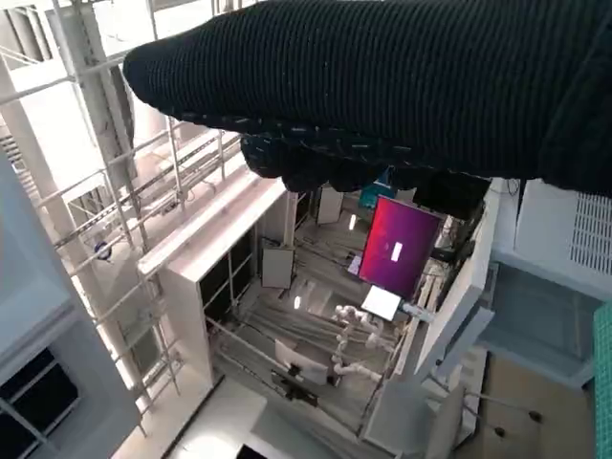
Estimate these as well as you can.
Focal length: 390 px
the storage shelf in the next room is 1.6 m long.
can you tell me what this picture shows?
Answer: it's a tilted view of a bright indoor space with white furniture, a robot arm, a lit screen and metal railings, with a dark ribbed glove or finger cover across the top.
What's the z-distance of the spot at (278,31) from the camera?
Answer: ~0.066 meters
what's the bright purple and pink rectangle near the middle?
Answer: it looks like a lit-up screen.
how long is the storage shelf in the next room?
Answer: the storage shelf in the next room is 1.6 m long.
